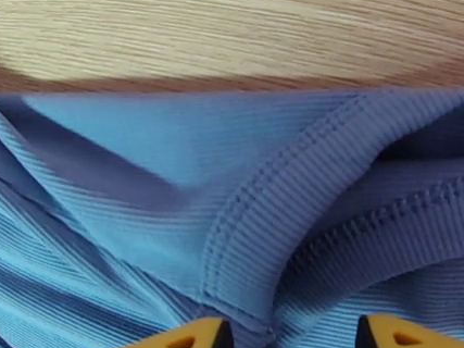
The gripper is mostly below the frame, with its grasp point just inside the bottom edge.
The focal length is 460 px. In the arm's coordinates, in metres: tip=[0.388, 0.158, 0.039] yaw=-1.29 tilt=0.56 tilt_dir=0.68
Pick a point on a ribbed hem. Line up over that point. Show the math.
Ribbed hem: pixel (273, 246)
Spot straight below the gripper: (317, 304)
Gap right in the image ≈ -0.007 m
Gap up in the image ≈ 0.019 m
Image right, in the arm's axes = (cos(yaw), sin(yaw)) = (cos(-1.29), sin(-1.29)) = (0.277, -0.961)
Image up, in the arm's axes = (-sin(yaw), cos(yaw)) = (0.961, 0.277)
Move = gap right × image right + gap up × image up = -0.007 × (0.277, -0.961) + 0.019 × (0.961, 0.277) = (0.016, 0.012) m
New position = tip + move = (0.388, 0.158) + (0.016, 0.012) = (0.404, 0.170) m
Distance to move = √(0.016² + 0.012²) = 0.02000 m
Already lined up (within 0.02 m)? 0.02000 ≥ 0.02, so no
